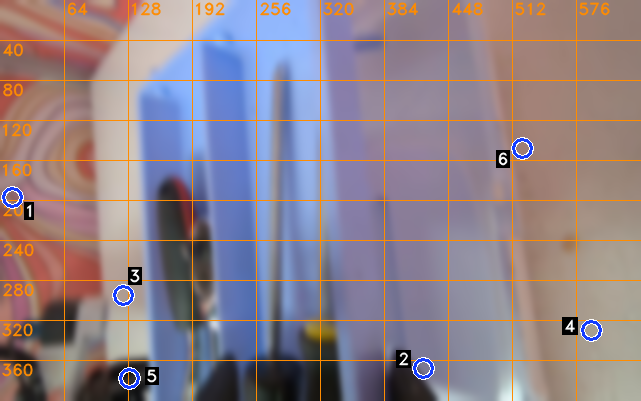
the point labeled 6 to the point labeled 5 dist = 35.4cm
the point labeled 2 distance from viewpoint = 20.2cm
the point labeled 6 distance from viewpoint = 16.6cm
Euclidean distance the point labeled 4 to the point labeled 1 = 89.2cm
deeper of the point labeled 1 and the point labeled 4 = the point labeled 1
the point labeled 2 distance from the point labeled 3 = 57.3cm
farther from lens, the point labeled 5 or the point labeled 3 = the point labeled 3
